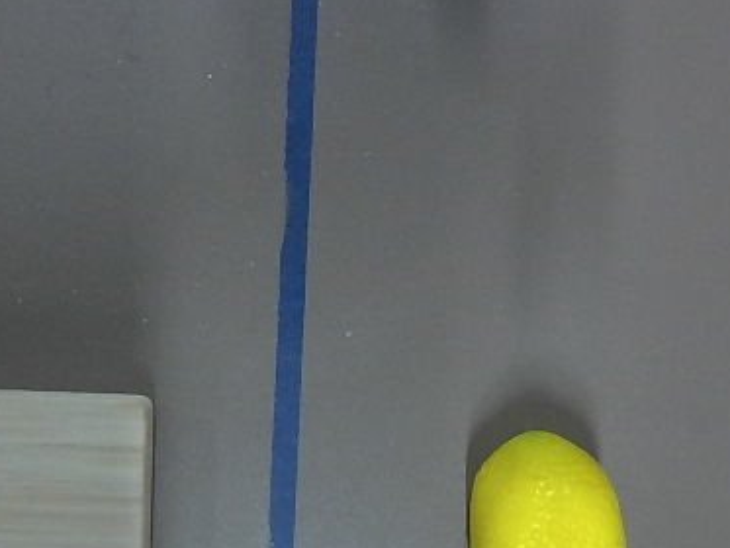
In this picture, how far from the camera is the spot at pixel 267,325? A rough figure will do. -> 0.34 meters
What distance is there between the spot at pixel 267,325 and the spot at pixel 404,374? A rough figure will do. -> 0.06 meters
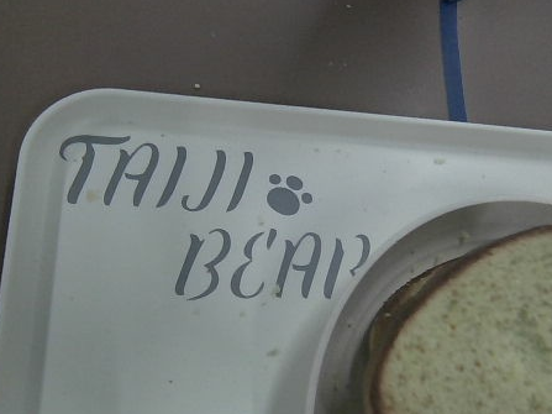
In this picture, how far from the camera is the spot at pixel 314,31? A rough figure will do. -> 0.29 meters
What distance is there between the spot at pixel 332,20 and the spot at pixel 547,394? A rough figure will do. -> 0.20 meters
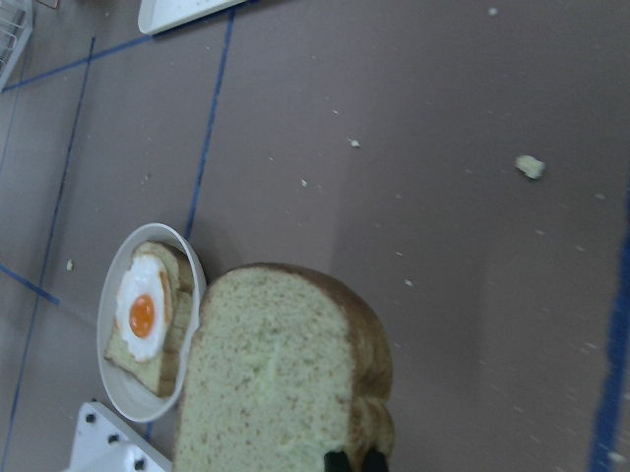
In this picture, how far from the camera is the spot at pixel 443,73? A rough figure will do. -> 0.31 meters
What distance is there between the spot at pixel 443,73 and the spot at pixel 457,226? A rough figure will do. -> 0.11 meters
